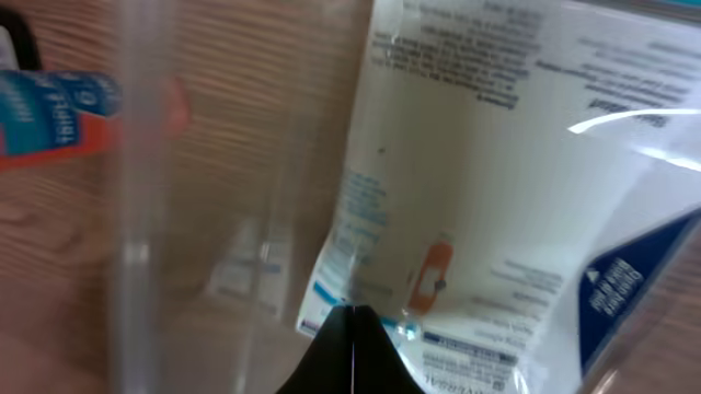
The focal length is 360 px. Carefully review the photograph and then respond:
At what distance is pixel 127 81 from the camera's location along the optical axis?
16.2 centimetres

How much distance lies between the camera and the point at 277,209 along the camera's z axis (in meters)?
0.16

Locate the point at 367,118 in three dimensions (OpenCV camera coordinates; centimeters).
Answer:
(0.7, -2.8, 13.0)

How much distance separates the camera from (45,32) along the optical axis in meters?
0.17

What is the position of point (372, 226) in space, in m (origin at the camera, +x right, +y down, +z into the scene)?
(0.010, 0.012, 0.136)

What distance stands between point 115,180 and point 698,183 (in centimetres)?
24.1

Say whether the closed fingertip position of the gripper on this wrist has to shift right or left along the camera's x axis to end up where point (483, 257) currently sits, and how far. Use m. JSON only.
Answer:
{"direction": "right", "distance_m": 0.049}

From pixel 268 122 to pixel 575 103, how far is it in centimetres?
11.0

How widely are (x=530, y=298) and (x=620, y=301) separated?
0.102ft

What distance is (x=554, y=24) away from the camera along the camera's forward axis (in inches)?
4.13

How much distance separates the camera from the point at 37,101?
10.0 centimetres

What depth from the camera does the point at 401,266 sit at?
0.14 metres

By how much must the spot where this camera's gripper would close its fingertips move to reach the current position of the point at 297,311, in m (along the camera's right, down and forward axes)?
(-0.024, 0.022, 0.079)

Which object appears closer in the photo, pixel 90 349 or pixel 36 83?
pixel 36 83

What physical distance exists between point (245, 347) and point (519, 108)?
0.18m

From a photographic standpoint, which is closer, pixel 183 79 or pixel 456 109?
pixel 456 109

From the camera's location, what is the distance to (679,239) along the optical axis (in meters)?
0.11

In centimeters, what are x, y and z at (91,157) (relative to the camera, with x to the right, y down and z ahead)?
(-13.4, -2.0, 18.4)

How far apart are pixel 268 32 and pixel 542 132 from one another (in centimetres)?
10.4

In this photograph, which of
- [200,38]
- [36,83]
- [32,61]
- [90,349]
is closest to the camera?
[36,83]

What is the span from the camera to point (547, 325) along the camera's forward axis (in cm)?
13.0

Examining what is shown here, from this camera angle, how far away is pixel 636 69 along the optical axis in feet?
0.34

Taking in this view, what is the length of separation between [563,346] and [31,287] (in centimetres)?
31.4

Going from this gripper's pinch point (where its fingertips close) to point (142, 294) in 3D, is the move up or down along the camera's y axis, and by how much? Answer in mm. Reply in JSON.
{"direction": "down", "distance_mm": 23}

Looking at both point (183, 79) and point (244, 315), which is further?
point (244, 315)

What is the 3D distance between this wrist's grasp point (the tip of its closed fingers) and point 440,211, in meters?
0.06

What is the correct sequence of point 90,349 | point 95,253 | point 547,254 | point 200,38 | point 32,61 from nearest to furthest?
point 547,254, point 200,38, point 32,61, point 95,253, point 90,349
